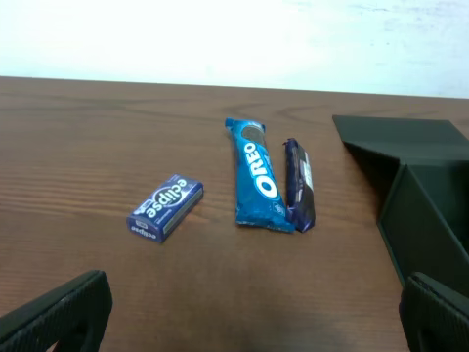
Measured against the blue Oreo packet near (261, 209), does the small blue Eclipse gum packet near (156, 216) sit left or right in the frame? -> left
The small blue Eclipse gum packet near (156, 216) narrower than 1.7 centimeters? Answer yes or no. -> No
